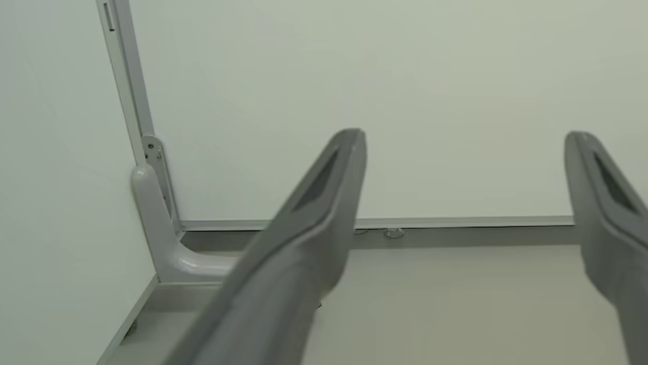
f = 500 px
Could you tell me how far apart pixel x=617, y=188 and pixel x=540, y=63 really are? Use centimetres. About 69.5 cm.
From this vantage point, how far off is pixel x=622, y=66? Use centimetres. About 67.5 cm.
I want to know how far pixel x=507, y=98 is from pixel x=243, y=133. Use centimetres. About 41.9 cm.
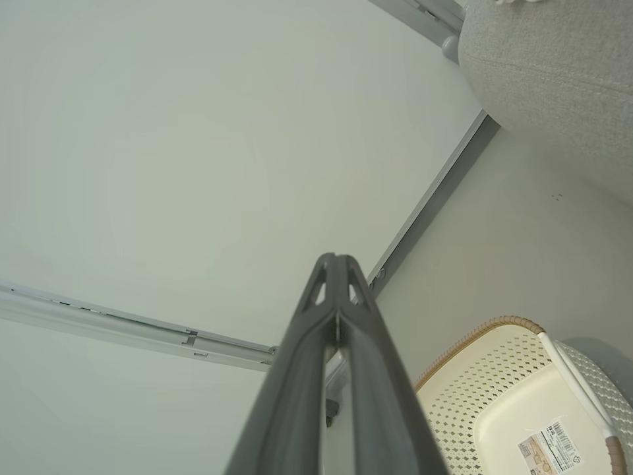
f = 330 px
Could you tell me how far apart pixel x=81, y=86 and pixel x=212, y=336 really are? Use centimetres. About 72.4 cm.
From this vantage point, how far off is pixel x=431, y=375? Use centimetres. About 49.8 cm.
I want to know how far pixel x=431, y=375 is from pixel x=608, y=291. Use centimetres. About 27.6 cm.
